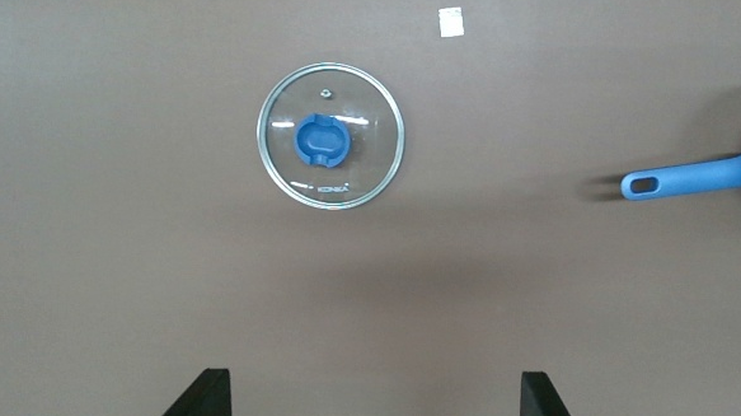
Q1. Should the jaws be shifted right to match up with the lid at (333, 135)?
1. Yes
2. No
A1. 2. No

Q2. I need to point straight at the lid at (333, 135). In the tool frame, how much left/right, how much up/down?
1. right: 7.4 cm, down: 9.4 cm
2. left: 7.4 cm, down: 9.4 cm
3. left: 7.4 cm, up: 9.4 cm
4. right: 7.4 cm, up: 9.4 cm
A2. 3. left: 7.4 cm, up: 9.4 cm

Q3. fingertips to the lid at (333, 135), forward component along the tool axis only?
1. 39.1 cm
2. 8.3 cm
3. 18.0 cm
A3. 1. 39.1 cm

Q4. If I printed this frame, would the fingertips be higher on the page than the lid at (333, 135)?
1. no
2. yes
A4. 1. no

